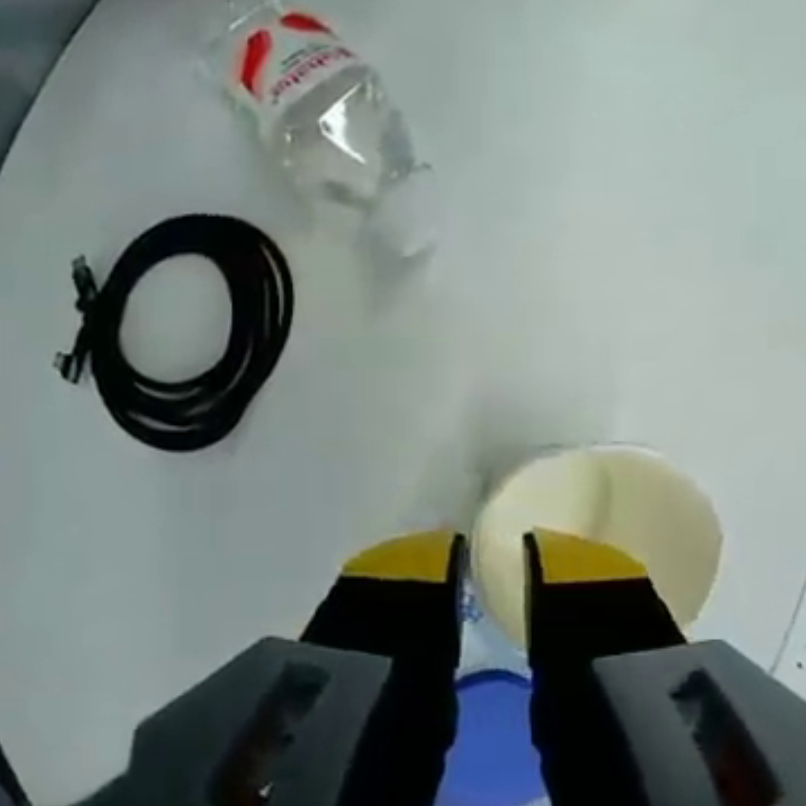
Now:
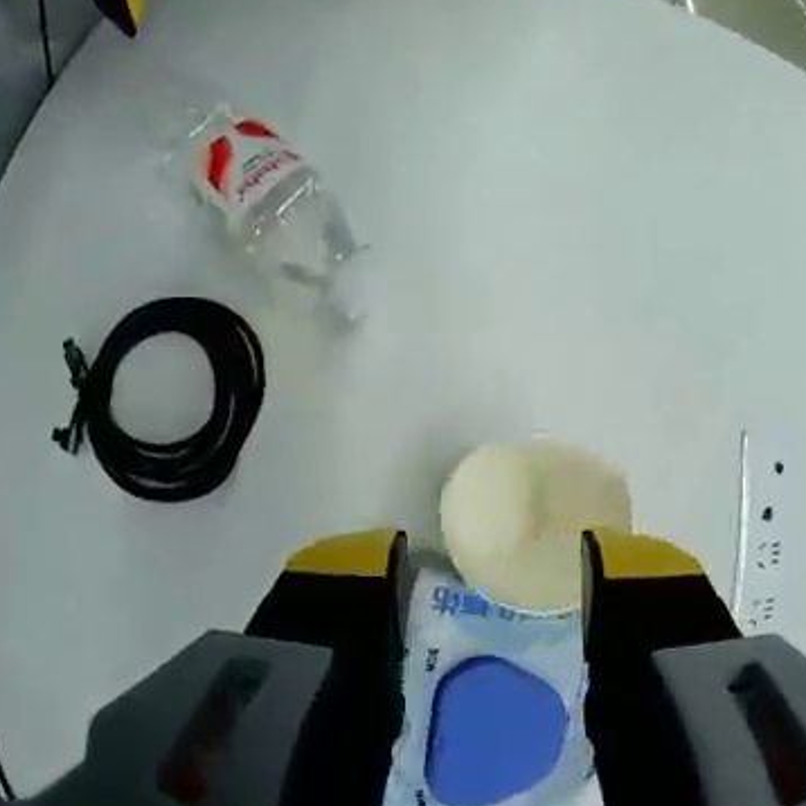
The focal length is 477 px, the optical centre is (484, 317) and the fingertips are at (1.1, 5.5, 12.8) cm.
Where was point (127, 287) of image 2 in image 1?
[149, 201]
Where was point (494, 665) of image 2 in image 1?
[505, 680]
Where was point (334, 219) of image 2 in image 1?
[393, 130]
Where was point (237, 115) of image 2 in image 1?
[286, 8]
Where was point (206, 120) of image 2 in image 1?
[248, 13]
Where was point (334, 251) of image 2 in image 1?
[389, 167]
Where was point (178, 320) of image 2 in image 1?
[199, 240]
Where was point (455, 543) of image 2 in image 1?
[487, 541]
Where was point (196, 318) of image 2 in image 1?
[219, 238]
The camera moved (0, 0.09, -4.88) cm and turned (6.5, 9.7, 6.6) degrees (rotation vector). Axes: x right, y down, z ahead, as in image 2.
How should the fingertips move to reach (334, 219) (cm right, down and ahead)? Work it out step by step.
Match in image 1: (393, 130)
Lens distortion: small
Without the rotation = (393, 130) rotated by (-6.5, -9.7, -6.6) degrees = (292, 199)
Parallax in x = 292 - 334 = -42 px
Pixels from centre = 292 - 484 = -192 px
Depth = (focal length * move right - pixels from centre * move ahead) / parallax = (477 * 0 - (-192) * (-4.88)) / (-42) = (0 - 936.96) / (-42) = -936.96 / (-42) = 22.3 cm
Right of the camera: about -7.4 cm
Down from the camera: about -4.8 cm
From the fingertips = (right, down, depth) - fingertips = (-7.4, -4.8, 22.3) - (1.1, 5.5, 12.8) = (-8.5, -10.3, 9.5) cm
Between the fingers? no
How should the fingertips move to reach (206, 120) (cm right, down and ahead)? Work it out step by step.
Match in image 1: (248, 13)
Lens distortion: noticeable, but triangulation still works here
Without the rotation = (248, 13) rotated by (-6.5, -9.7, -6.6) degrees = (123, 91)
Parallax in x = 123 - 206 = -83 px
Pixels from centre = 123 - 484 = -361 px
Depth = (focal length * move right - pixels from centre * move ahead) / parallax = (477 * 0 - (-361) * (-4.88)) / (-83) = (0 - 1761.68) / (-83) = -1761.68 / (-83) = 21.2 cm
Right of the camera: about -15.2 cm
Down from the camera: about -10.8 cm
From the fingertips = (right, down, depth) - fingertips = (-15.2, -10.8, 21.2) - (1.1, 5.5, 12.8) = (-16.3, -16.3, 8.4) cm
Between the fingers? no
